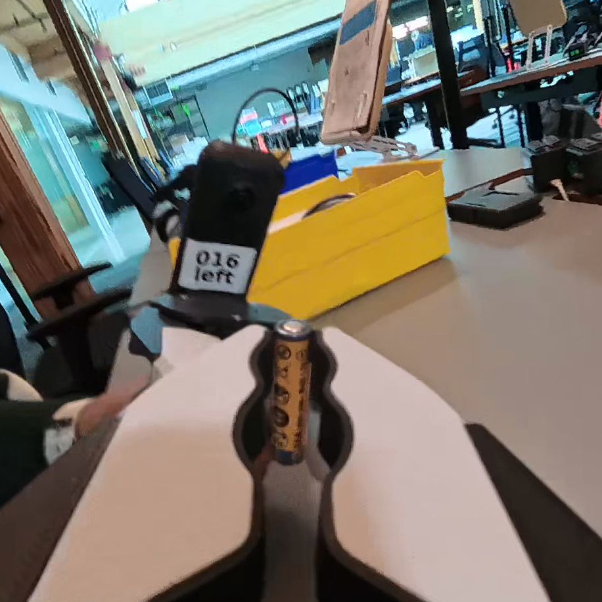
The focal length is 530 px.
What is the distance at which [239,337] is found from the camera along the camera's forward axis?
121mm

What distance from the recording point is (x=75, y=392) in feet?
3.636

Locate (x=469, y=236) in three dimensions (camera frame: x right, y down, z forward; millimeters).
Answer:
(200, -71, 648)

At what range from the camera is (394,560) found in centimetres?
6.8

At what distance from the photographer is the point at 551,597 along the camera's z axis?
6.4cm

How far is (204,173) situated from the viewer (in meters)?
0.270

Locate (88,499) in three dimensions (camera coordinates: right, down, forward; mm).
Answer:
(-32, 30, 76)

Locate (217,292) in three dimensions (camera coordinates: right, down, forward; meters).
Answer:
(-0.048, -0.003, 0.308)

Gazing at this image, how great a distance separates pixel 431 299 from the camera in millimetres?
514

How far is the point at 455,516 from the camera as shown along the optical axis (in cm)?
7.5

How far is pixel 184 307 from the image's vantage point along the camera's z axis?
26.8 cm

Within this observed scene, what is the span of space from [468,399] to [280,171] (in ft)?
0.610

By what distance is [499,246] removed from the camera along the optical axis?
1.926 ft
